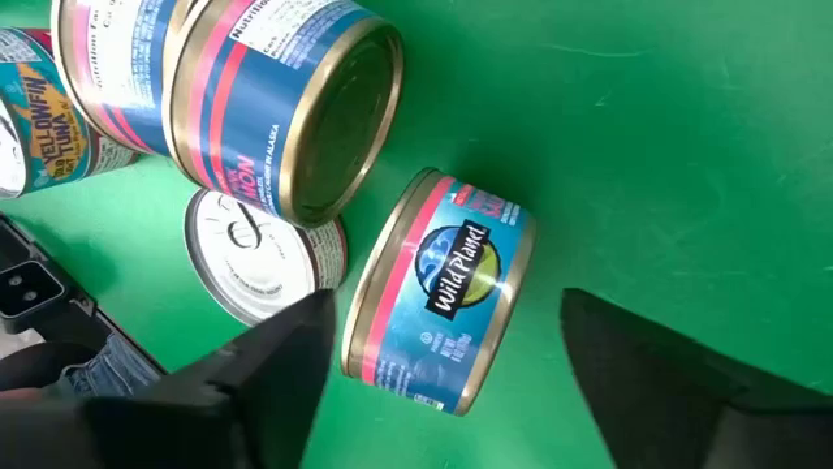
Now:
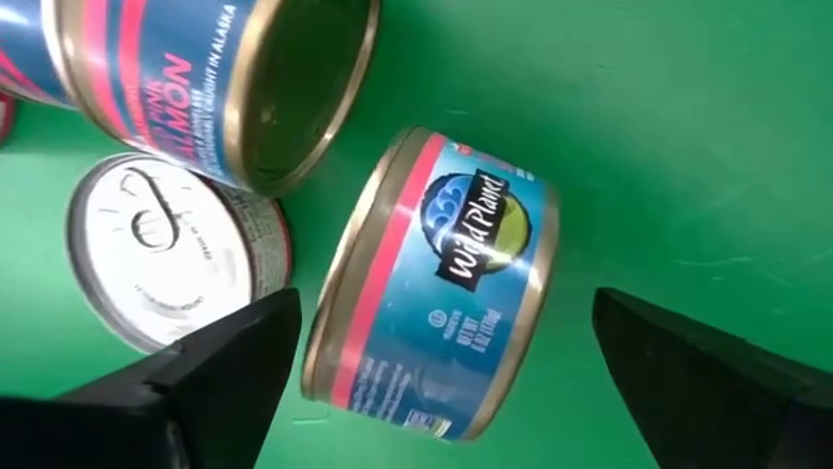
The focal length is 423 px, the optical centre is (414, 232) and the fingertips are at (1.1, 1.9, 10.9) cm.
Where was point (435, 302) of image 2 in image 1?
[424, 326]
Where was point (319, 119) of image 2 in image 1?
[356, 158]
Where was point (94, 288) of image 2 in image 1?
[206, 272]
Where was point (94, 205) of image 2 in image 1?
[202, 215]
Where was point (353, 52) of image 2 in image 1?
[381, 110]
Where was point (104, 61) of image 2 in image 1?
[199, 152]
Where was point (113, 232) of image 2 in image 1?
[216, 234]
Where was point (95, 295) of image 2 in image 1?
[207, 277]
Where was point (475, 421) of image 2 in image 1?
[460, 404]
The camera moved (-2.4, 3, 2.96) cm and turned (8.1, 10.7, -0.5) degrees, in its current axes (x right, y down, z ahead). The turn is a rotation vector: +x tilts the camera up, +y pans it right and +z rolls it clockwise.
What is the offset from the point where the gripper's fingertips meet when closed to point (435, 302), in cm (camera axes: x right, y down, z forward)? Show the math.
In image 1: (424, 326)
Lens distortion: small
With the camera's turn undone = (424, 326) rotated by (-8.1, -10.7, 0.5) degrees = (342, 393)
Shift in x = 342 - 435 = -93 px
Pixels from centre = 342 - 414 = -72 px
Depth = (focal length × move right - pixels from centre × move ahead) / shift = (423 × (-2.4) - (-72) × 2.96) / (-93) = (-1015.2 - (-213.12)) / (-93) = -802.08 / (-93) = 8.6 cm
Right of the camera = (x - centre x) × depth / focal length = (435 - 414) × 8.6 / 423 = 0.4 cm
Down from the camera = (y - centre y) × depth / focal length = (302 - 232) × 8.6 / 423 = 1.4 cm
From the fingertips = (right, down, depth) - fingertips = (0.4, 1.4, 8.6) - (1.1, 1.9, 10.9) = (-0.7, -0.5, -2.3) cm
Between the fingers? maybe
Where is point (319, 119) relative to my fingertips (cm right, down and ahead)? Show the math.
In image 1: (356, 158)
Lens distortion: small
With the camera's turn undone = (356, 158) rotated by (-8.1, -10.7, 0.5) degrees = (274, 216)
Shift in y = 216 - 119 = 97 px
Pixels from centre = 216 - 232 = -16 px
Depth = (focal length × move down - pixels from centre × move ahead) / shift = (423 × 3 - (-16) × 2.96) / 97 = (1269 - (-47.36)) / 97 = 1316.36 / 97 = 13.6 cm
Right of the camera = (x - centre x) × depth / focal length = (319 - 414) × 13.6 / 423 = -3.1 cm
Down from the camera = (y - centre y) × depth / focal length = (119 - 232) × 13.6 / 423 = -3.6 cm
From the fingertips = (right, down, depth) - fingertips = (-3.1, -3.6, 13.6) - (1.1, 1.9, 10.9) = (-4.2, -5.5, 2.7) cm
Between the fingers? no
